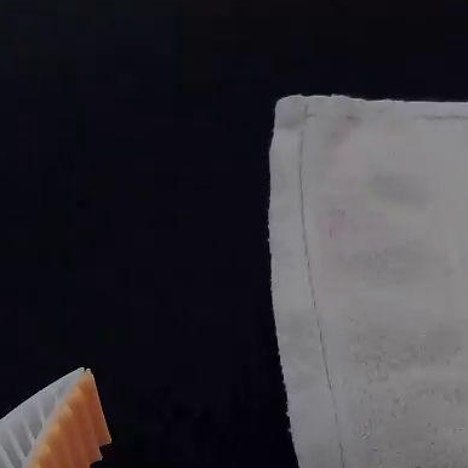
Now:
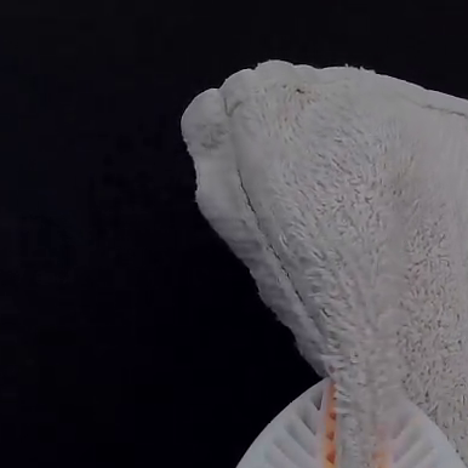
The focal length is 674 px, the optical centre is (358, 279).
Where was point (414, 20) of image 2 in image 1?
out of view
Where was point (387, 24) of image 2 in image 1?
[459, 93]
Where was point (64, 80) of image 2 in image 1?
[188, 134]
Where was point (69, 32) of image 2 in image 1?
[193, 94]
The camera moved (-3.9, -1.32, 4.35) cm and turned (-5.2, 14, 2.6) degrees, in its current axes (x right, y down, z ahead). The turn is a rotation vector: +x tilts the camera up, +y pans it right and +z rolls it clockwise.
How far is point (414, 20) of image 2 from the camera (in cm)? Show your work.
In image 1: out of view, so can't triangulate
Depth ≈ 23.5 cm
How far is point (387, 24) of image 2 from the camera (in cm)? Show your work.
In image 1: (459, 93)
Lens distortion: too large to triangulate
Depth ≈ 23.0 cm
